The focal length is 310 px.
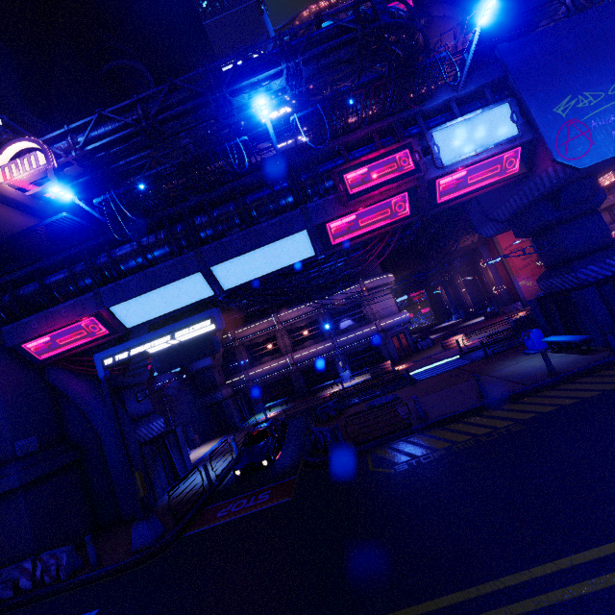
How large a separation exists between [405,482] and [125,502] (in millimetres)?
13126

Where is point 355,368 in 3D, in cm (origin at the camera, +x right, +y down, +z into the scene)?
(509, 652, 3288)

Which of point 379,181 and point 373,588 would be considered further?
point 379,181

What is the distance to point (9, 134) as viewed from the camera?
20.1 m

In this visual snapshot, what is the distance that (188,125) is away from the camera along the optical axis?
21.3 metres

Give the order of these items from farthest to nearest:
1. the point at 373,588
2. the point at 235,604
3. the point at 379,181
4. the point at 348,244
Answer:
the point at 348,244
the point at 379,181
the point at 235,604
the point at 373,588

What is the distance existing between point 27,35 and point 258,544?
6061 centimetres

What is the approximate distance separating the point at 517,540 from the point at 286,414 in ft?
68.4

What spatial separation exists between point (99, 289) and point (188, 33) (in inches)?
2732

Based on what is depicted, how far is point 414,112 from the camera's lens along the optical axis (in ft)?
42.9

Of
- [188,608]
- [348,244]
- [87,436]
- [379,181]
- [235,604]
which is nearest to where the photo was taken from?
[235,604]

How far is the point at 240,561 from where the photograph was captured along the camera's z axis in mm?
8344

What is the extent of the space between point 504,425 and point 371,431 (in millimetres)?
4941

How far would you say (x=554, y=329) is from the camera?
16.6m

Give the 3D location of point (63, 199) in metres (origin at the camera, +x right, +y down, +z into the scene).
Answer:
(-20.03, -8.89, 25.28)

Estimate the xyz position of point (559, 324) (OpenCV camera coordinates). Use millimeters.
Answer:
(12779, 852, 15578)

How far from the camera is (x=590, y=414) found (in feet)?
29.9

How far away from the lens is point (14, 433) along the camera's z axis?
1317cm

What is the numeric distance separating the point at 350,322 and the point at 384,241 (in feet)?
65.6

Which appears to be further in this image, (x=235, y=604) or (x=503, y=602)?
(x=235, y=604)

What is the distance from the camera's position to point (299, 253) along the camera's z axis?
45.7ft

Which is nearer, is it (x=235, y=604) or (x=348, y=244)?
(x=235, y=604)

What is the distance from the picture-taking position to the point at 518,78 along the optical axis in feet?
41.5
